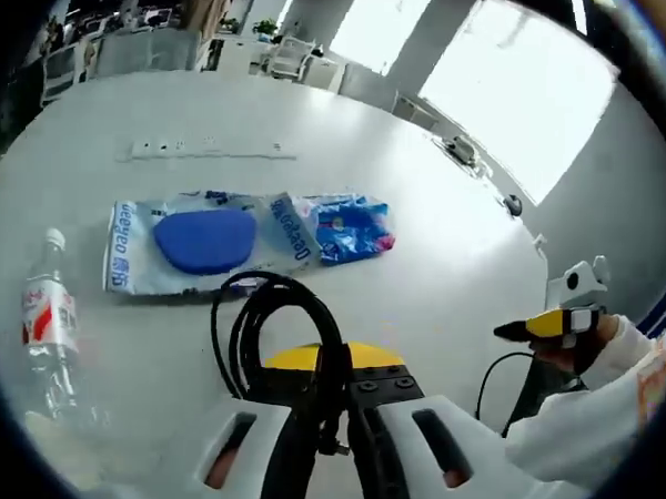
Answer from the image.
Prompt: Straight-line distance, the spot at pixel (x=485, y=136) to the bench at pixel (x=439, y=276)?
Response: Roughly 224.8 centimeters.

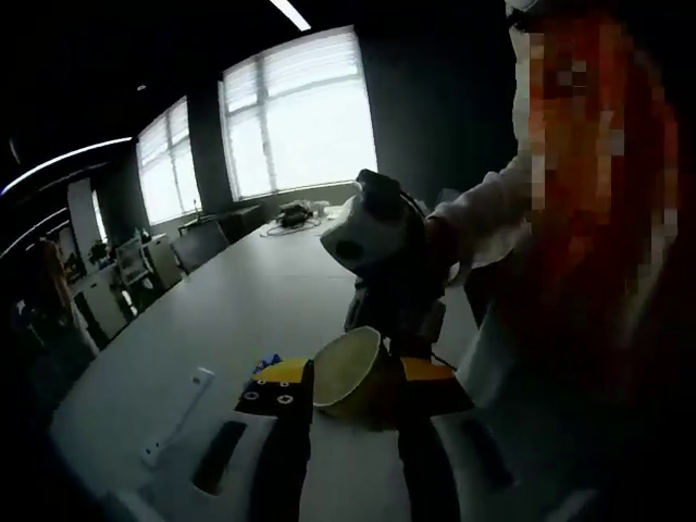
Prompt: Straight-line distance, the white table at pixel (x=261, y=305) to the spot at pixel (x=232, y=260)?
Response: Roughly 51.9 centimeters.

